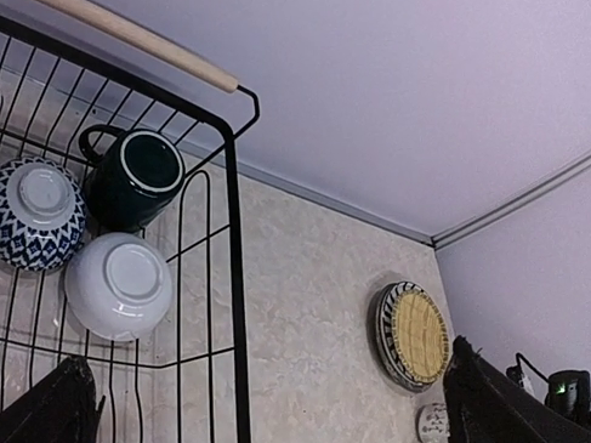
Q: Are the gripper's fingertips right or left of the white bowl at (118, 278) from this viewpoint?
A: Right.
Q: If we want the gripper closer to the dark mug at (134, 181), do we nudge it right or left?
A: Left.
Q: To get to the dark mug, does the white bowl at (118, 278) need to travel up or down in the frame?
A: Up.
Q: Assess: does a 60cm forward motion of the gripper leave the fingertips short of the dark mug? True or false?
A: False.
